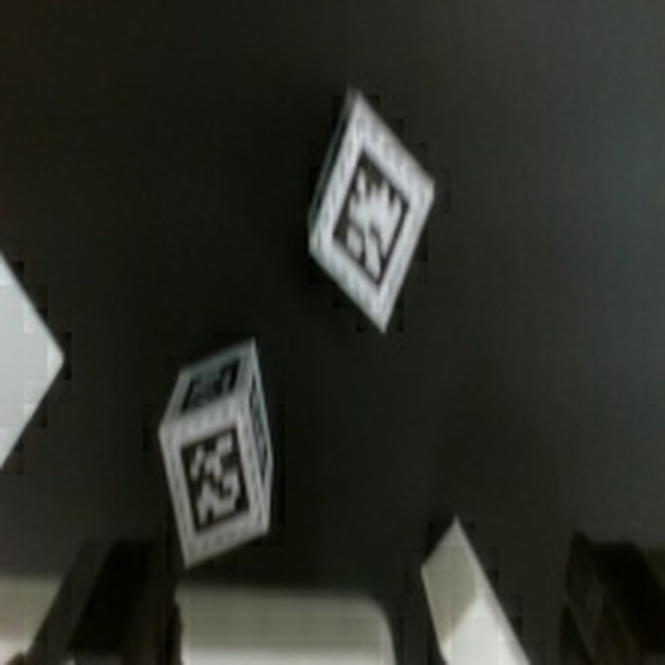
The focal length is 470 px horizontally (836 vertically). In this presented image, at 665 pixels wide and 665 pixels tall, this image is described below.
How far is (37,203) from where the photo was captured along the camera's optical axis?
175 mm

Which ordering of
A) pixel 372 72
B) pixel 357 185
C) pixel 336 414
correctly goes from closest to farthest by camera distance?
1. pixel 357 185
2. pixel 372 72
3. pixel 336 414

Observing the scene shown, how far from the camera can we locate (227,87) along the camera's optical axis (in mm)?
174

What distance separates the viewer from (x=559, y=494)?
8.35 inches

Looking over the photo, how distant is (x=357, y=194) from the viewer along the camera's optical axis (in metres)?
0.15

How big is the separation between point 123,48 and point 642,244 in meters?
0.21

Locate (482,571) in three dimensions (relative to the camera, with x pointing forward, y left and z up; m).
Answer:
(0.216, -0.067, -0.063)

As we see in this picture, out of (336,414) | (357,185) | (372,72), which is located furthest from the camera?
(336,414)

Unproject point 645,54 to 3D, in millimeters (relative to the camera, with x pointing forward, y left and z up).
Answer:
(184, -121, 60)

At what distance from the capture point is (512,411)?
8.02 inches

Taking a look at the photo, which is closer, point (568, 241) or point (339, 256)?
point (339, 256)

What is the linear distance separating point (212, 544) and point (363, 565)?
0.07 meters

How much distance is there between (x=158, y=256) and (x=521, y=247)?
0.474 feet

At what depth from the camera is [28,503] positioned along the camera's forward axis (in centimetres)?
19.5

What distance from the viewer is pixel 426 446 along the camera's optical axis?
204 mm

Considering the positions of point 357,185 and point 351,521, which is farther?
point 351,521

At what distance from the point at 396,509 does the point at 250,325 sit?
0.08 meters

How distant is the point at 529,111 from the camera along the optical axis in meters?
0.18

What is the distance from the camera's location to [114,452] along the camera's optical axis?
0.19 m

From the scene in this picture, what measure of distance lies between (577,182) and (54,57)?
7.87 inches

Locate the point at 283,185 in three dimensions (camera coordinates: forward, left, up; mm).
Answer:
(181, 21, 31)

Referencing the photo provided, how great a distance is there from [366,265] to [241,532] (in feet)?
0.23

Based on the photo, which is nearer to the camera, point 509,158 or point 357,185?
point 357,185
